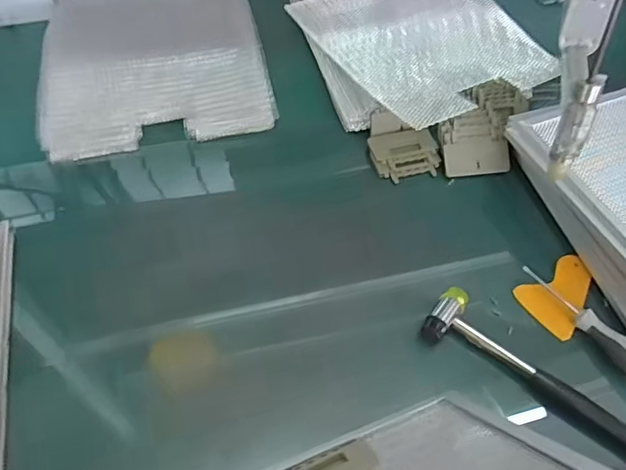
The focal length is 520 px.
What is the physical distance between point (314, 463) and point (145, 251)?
2.141 feet

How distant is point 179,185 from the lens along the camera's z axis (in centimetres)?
124.5

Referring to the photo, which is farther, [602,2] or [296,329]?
[296,329]

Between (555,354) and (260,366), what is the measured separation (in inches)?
15.66

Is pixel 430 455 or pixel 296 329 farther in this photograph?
pixel 296 329

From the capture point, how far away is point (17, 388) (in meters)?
0.877

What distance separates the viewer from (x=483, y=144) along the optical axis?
65.6 centimetres

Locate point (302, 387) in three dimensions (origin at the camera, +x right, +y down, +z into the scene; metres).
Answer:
(-0.014, 0.213, 0.734)

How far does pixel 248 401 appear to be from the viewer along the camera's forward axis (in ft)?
2.470

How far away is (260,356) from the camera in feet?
2.513

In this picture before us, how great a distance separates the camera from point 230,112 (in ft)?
2.205

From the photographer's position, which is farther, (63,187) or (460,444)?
(63,187)

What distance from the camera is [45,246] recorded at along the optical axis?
920mm

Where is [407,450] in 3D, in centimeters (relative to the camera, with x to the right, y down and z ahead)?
(7.7, 17.3, 41.9)

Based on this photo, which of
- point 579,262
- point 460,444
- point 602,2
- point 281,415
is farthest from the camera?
point 281,415

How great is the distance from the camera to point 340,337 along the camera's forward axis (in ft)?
2.384

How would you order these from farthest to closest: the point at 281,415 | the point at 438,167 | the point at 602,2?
the point at 281,415, the point at 438,167, the point at 602,2

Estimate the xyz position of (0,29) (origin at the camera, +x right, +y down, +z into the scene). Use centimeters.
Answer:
(-47.2, -31.0, 79.6)

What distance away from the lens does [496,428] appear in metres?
0.399

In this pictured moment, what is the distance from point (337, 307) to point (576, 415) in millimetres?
341

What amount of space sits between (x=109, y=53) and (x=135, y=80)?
6.2 centimetres

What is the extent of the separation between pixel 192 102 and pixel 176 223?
0.376 metres

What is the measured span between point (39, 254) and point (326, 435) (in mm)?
584
